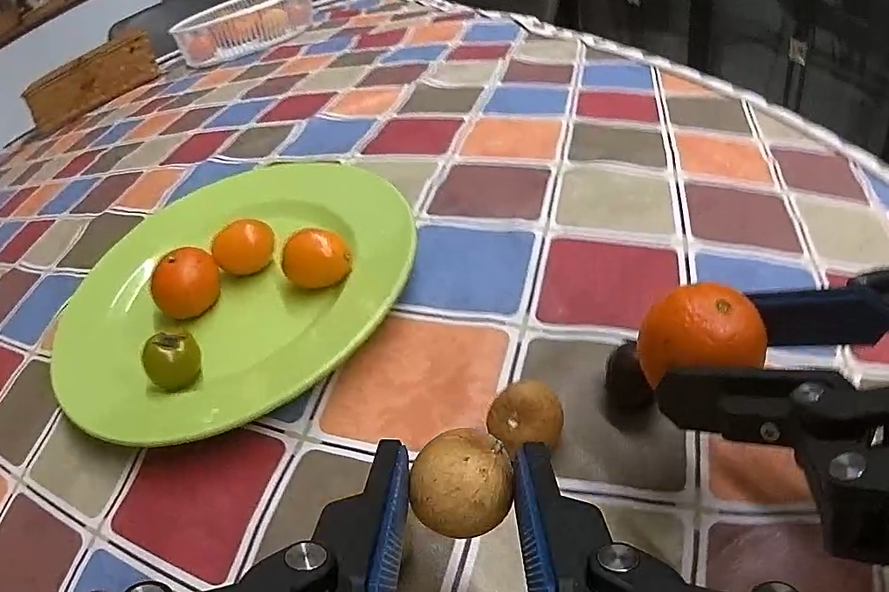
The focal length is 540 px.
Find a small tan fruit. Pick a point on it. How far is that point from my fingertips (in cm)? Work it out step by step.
Where the fingertips would meet: at (459, 461), depth ~ 13.1 cm
Small tan fruit: at (458, 482), depth ~ 11.2 cm
Ahead = object depth - fingertip depth = 11.2 - 13.1 = -1.9 cm
Right of the fingertips ~ 0.0 cm
Down from the fingertips ~ 0.0 cm
Total distance = sqrt(ahead**2 + right**2 + down**2) = sqrt((-1.9)**2 + 0.0**2 + 0.0**2) = 1.9 cm
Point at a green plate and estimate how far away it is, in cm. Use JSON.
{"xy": [270, 340], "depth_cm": 24.3}
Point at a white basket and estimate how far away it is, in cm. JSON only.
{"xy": [255, 21], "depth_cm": 71.3}
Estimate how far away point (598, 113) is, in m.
0.389
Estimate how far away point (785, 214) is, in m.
0.277
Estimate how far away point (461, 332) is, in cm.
23.9
